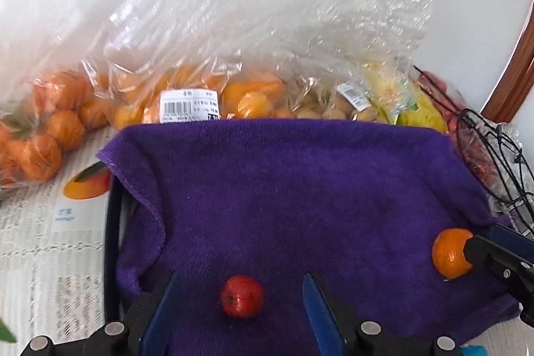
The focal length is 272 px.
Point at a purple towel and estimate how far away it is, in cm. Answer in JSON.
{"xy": [290, 188], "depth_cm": 21.6}
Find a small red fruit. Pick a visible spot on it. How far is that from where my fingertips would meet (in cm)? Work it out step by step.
Where the fingertips would meet: at (243, 277), depth ≈ 13.1 cm
Small red fruit: at (241, 297), depth ≈ 14.3 cm
Ahead = object depth - fingertip depth = 14.3 - 13.1 = 1.2 cm
Right of the fingertips ≈ -0.1 cm
Down from the fingertips ≈ 1.5 cm
Distance = √(ahead² + right² + down²) = √(1.2² + (-0.1)² + 1.5²) = 1.9 cm
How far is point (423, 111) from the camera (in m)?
0.259
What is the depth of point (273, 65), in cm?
20.6
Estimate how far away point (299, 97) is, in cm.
22.6
